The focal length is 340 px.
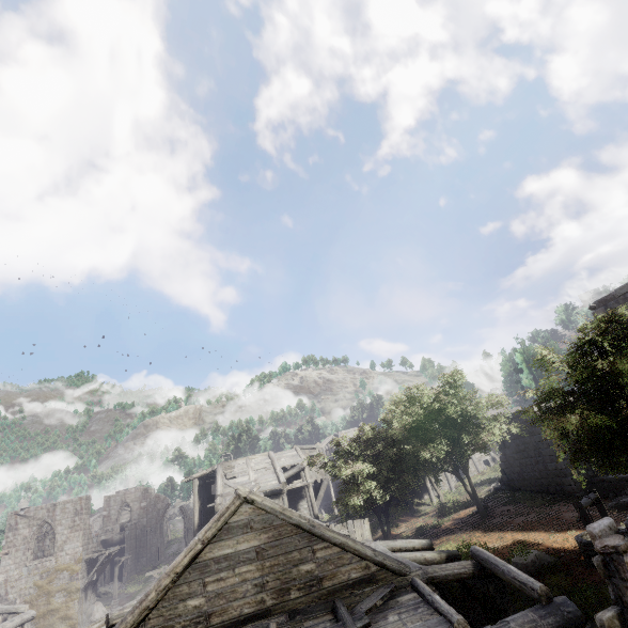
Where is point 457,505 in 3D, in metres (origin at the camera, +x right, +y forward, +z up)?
(10.47, 25.38, -14.08)

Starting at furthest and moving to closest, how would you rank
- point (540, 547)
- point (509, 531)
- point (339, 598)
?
point (509, 531)
point (540, 547)
point (339, 598)

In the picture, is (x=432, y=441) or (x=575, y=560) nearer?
(x=575, y=560)

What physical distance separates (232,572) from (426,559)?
6.97 metres

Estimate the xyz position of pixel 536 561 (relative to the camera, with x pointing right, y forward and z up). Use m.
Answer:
(8.47, 13.32, -9.46)

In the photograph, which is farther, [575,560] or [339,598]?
[575,560]

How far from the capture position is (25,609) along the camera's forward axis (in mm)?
21392

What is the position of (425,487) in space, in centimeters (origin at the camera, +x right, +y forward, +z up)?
(1110, 3462, -1742)

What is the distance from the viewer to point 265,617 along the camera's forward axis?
29.7 feet

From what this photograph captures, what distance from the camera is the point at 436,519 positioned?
79.5 ft

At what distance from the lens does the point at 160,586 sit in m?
8.89

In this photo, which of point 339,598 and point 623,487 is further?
point 623,487

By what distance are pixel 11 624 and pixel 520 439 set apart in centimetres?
3306

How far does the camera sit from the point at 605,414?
33.6 feet

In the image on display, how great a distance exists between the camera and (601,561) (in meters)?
7.46

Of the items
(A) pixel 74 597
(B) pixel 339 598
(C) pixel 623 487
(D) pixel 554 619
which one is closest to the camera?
(D) pixel 554 619

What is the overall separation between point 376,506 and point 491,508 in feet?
22.5

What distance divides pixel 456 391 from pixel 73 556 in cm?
3559

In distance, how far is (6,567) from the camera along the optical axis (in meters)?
28.9

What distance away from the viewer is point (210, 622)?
8.87 meters

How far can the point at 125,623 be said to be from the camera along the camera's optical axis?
8490mm

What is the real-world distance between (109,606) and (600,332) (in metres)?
51.3

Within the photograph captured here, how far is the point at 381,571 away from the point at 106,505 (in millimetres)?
58030
